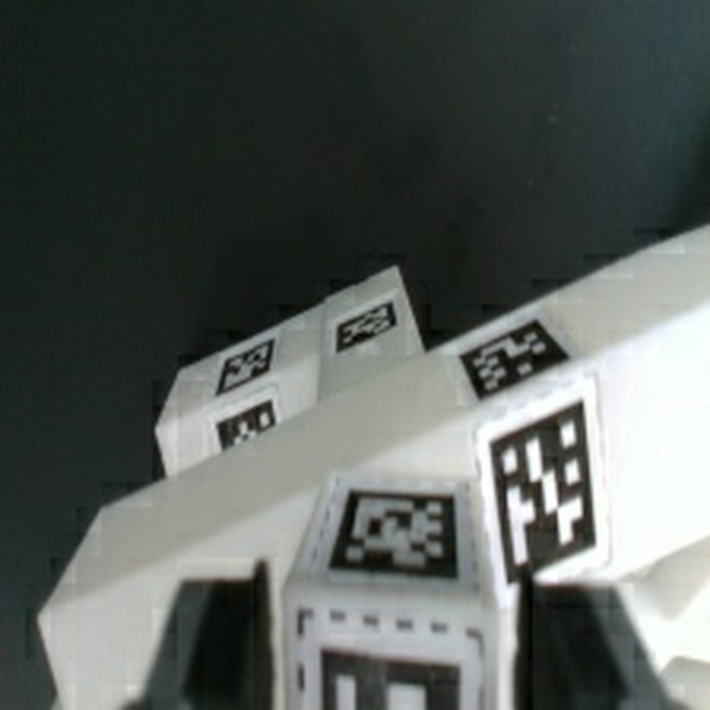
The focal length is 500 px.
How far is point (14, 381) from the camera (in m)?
0.201
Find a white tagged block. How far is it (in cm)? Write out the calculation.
Location: (385, 606)
Endpoints: (286, 592), (477, 592)
Apparent size = 477 - 286 = 191 px
Real size ≈ 2.3 cm
Depth = focal length * real size / apparent size = 500 * 2.3 / 191 = 6.0 cm
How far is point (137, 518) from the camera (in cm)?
13.2
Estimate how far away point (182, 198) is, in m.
0.192
